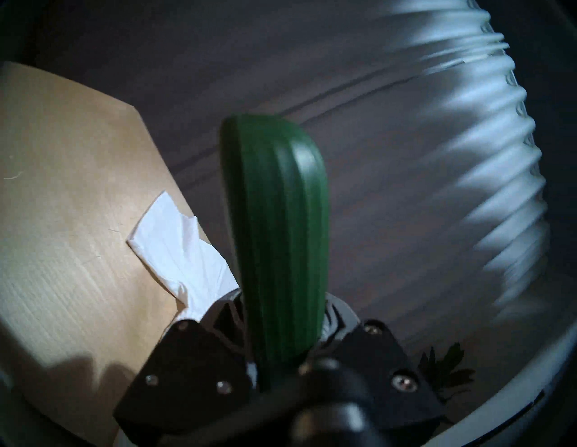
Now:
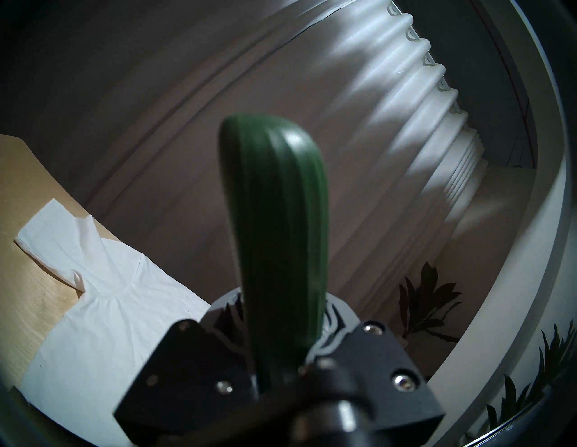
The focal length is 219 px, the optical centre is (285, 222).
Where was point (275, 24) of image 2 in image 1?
[399, 61]
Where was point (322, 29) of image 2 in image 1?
[443, 78]
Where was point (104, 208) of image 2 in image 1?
[185, 183]
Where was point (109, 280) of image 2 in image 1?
[201, 289]
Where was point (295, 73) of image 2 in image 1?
[402, 115]
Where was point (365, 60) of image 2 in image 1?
[472, 121]
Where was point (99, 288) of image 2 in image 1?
[194, 300]
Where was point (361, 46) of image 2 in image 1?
[472, 106]
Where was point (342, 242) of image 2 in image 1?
[386, 292]
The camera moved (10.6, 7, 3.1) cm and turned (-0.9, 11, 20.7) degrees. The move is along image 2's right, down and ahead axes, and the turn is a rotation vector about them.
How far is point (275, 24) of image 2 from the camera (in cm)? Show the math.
In image 1: (399, 61)
Lens distortion: too large to triangulate
Depth by eye ≈ 94.9 cm
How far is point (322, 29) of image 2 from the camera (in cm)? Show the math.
In image 1: (443, 78)
Lens distortion: too large to triangulate
Depth by eye ≈ 106.3 cm
